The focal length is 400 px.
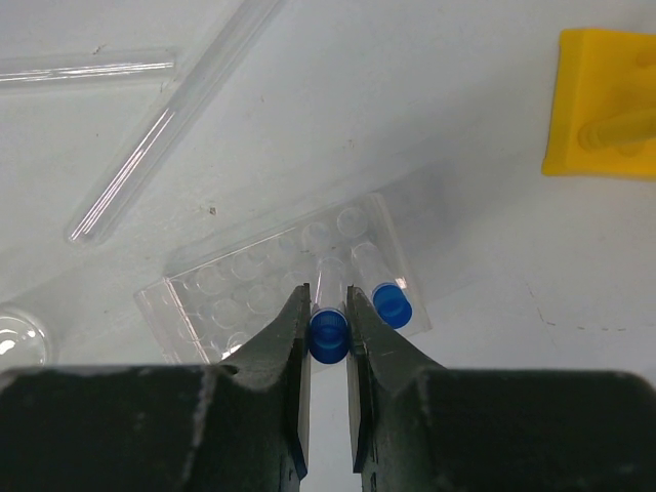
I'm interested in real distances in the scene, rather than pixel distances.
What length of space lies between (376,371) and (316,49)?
0.637ft

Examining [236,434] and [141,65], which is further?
[141,65]

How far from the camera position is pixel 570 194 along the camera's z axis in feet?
0.766

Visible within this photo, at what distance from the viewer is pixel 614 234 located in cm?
23.8

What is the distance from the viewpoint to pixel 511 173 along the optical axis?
9.06 inches

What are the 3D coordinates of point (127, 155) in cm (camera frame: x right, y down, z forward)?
(-11.3, -5.1, 21.9)

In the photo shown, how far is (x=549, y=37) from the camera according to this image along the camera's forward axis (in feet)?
0.722

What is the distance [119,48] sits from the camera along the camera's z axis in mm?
211

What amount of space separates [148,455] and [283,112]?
21.0cm

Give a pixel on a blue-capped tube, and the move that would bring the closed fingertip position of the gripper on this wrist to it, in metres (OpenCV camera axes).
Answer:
(328, 330), offset (0.000, 0.007, -0.030)

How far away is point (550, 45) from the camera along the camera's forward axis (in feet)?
0.724

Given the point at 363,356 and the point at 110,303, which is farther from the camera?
the point at 110,303

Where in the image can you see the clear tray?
[247, 292]

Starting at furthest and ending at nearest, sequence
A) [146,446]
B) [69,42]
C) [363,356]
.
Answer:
1. [69,42]
2. [363,356]
3. [146,446]

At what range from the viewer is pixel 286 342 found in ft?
0.298

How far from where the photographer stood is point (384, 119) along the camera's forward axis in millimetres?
223

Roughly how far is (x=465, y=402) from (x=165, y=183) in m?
0.222

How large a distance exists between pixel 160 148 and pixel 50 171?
62mm

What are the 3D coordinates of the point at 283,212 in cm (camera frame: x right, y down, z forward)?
(-2.8, -2.0, 22.7)
